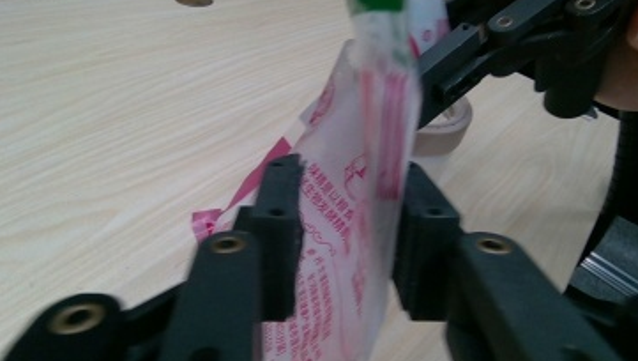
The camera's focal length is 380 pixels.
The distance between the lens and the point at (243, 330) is 6cm.
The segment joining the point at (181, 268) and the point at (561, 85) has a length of 23cm.
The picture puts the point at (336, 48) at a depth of 47cm.
